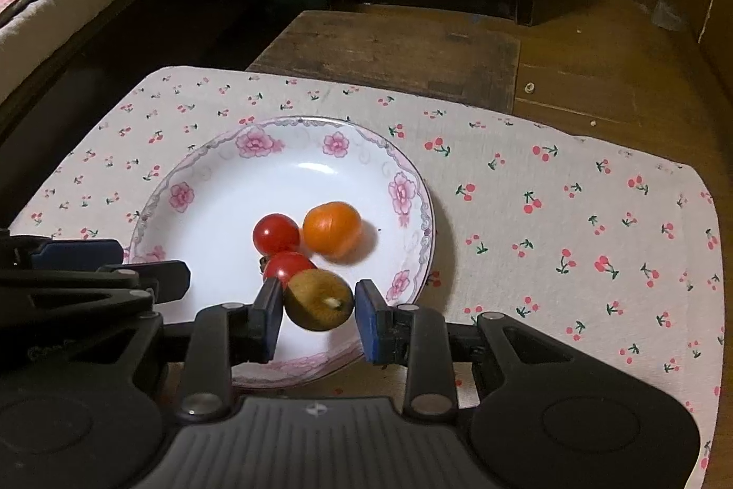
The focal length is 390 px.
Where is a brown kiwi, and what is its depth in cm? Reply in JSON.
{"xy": [319, 300], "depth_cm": 13.8}
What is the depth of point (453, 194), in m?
0.25
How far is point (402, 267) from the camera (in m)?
0.21
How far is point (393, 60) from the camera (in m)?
0.38
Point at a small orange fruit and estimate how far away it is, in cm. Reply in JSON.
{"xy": [331, 228], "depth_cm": 22.1}
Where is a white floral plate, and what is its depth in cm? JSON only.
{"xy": [228, 199], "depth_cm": 27.5}
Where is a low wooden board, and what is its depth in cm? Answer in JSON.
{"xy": [391, 52], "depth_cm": 38.4}
